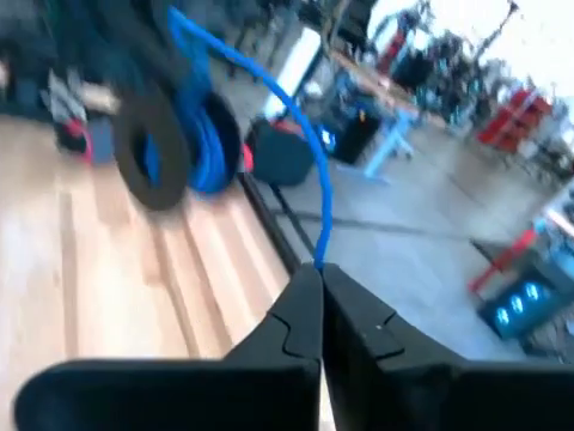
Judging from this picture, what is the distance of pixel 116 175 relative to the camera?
595 mm

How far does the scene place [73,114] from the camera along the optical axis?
610 mm

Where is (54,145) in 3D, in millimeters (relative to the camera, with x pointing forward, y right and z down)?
(577, -355, -106)

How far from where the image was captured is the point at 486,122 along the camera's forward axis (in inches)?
215.33

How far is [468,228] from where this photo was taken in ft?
12.664

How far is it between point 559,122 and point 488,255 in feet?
9.234

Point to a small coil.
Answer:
[203,143]

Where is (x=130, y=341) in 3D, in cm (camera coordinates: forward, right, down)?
(39.8, -16.3, 13.1)

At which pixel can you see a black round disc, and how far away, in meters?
[154, 152], 0.207 meters

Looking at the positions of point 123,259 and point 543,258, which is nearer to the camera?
point 123,259

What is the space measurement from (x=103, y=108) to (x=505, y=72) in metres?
5.696

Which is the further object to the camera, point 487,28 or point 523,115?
point 523,115

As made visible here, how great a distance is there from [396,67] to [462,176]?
2219 millimetres

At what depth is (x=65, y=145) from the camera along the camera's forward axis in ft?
1.789

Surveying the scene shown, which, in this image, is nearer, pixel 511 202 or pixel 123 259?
pixel 123 259

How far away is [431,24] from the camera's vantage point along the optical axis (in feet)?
11.934

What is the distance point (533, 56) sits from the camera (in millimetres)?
4861

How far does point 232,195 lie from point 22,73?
374 mm

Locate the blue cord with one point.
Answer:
(317, 254)

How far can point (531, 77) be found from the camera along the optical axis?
4.982 meters
